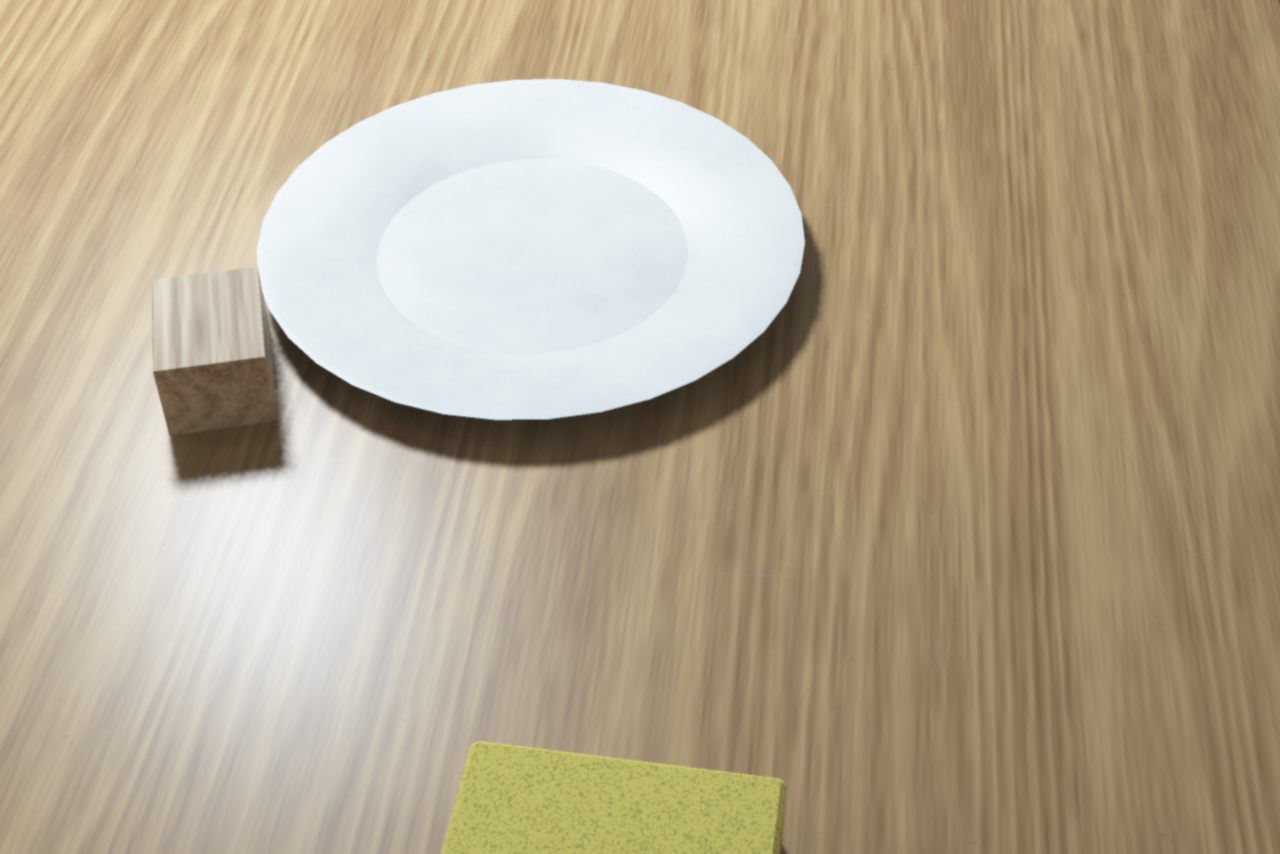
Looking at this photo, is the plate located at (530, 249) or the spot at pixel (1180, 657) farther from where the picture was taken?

The plate located at (530, 249), it's more distant.

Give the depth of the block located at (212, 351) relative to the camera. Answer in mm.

About 765 millimeters.

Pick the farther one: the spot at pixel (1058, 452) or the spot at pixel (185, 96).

The spot at pixel (185, 96) is the farther one.

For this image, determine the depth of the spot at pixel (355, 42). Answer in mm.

It's roughly 1000 millimeters from the lens.

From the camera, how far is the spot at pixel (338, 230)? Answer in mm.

Estimated at 866 millimeters.

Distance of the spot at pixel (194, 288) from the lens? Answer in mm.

The spot at pixel (194, 288) sits about 794 millimeters away.

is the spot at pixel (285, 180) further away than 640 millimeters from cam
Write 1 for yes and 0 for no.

1

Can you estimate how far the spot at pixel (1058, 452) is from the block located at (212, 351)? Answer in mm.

approx 353 millimeters

